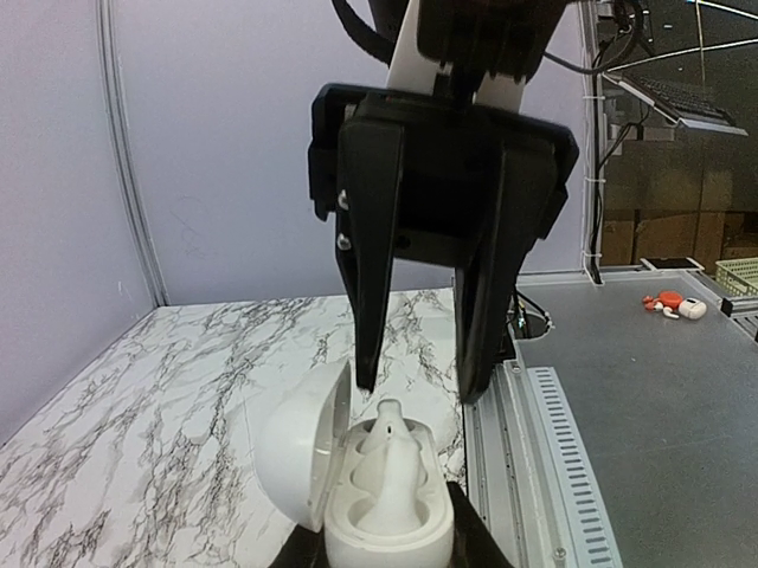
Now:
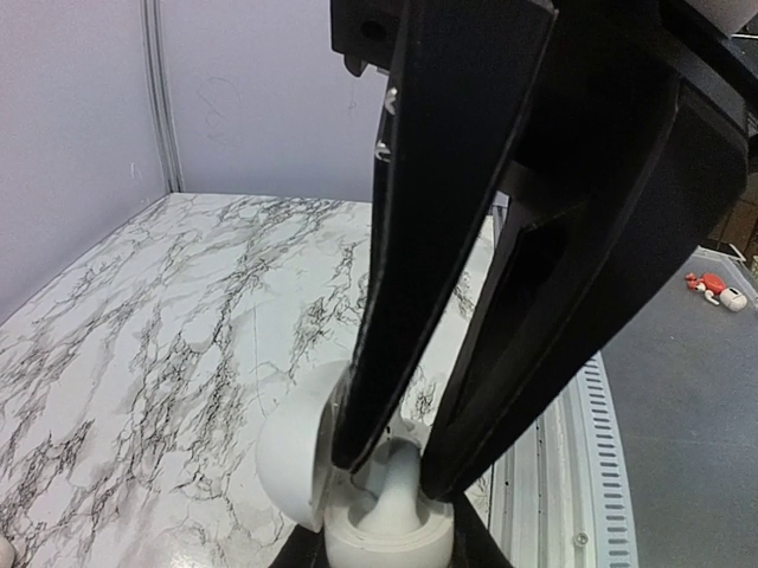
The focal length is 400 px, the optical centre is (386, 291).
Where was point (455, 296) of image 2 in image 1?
[421, 365]
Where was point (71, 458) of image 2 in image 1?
[92, 543]
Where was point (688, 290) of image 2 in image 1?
[647, 312]
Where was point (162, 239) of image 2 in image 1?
[155, 350]
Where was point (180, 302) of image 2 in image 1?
[178, 404]
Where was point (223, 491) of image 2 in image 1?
[230, 556]
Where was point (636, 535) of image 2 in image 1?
[616, 541]
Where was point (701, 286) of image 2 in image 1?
[659, 305]
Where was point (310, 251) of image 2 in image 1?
[289, 346]
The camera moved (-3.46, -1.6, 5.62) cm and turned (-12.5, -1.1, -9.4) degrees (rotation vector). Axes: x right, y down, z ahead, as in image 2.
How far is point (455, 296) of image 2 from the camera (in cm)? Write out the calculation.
Same point in image 1: (421, 365)
Lens distortion: small
Without the rotation = (421, 365) rotated by (12.5, 1.1, 9.4) degrees = (423, 283)
Disparity in x = 423 - 455 = -32 px
Pixels from centre = 423 - 386 = 37 px
Depth = (focal length · move right - pixels from centre · move ahead) / disparity = (400 · (-3.46) - 37 · 5.62) / (-32) = (-1384 - 207.94) / (-32) = -1591.94 / (-32) = 49.7 cm
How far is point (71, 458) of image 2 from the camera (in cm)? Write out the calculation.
Same point in image 1: (92, 543)
Lens distortion: too large to triangulate
Estimated depth ≈ 27.7 cm
